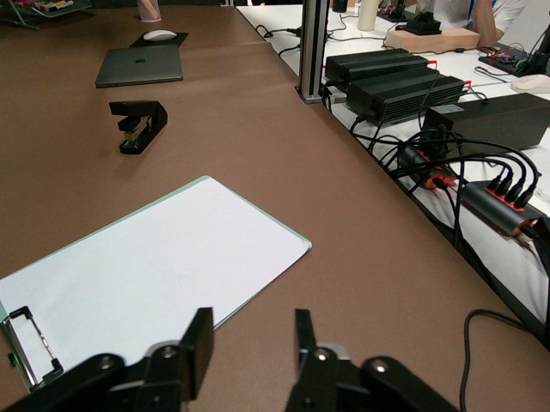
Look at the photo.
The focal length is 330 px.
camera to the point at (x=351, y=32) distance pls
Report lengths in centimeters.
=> 127.6
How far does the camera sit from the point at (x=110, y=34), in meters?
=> 1.212
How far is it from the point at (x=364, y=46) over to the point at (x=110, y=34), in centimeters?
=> 92.0
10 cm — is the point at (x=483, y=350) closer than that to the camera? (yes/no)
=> no
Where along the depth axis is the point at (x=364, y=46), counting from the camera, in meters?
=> 1.123
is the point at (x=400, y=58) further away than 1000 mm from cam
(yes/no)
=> no
